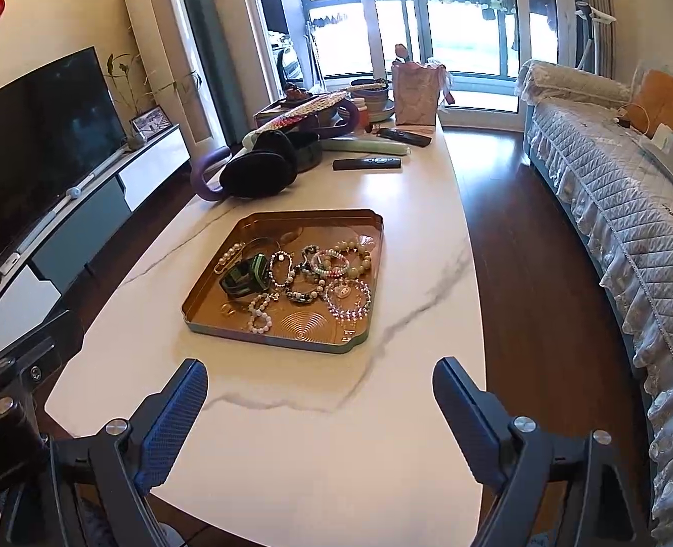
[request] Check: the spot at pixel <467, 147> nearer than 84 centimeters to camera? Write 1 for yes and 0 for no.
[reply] 0
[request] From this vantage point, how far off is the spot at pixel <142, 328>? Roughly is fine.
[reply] 39 centimeters
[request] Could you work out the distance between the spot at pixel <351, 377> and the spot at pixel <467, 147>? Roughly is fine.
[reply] 176 centimeters
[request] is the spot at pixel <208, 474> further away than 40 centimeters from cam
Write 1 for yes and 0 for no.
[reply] 0
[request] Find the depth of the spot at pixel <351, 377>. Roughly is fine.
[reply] 31 centimeters
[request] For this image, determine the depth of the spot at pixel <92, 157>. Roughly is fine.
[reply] 111 centimeters
